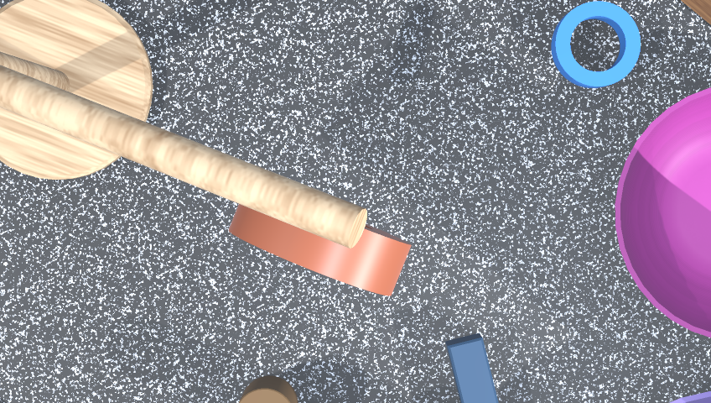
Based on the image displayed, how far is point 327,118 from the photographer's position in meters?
0.877

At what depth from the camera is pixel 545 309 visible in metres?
0.880

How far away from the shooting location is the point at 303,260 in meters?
0.491

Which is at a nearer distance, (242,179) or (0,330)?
(242,179)

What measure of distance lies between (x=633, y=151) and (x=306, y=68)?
0.640ft

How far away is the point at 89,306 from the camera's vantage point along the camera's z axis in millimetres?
880

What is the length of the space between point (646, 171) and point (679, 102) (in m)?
0.046

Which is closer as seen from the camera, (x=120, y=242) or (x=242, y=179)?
(x=242, y=179)

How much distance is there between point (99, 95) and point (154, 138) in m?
0.388

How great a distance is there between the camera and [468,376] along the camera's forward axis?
856mm

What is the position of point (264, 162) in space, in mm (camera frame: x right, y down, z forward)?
(-53, -23, 878)

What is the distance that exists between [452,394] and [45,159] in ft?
0.900

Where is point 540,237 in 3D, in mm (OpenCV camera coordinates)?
(109, 21, 879)

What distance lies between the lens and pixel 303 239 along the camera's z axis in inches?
19.32

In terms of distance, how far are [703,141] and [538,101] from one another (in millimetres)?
98

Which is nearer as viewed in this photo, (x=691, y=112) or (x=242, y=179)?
(x=242, y=179)

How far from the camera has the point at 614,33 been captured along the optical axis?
876 mm

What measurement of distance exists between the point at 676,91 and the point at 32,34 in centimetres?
37.7

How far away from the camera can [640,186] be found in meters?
0.861

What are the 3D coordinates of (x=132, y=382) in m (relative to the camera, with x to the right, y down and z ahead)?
(-0.132, 0.107, 0.881)

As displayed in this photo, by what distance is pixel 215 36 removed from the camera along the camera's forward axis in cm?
87.6
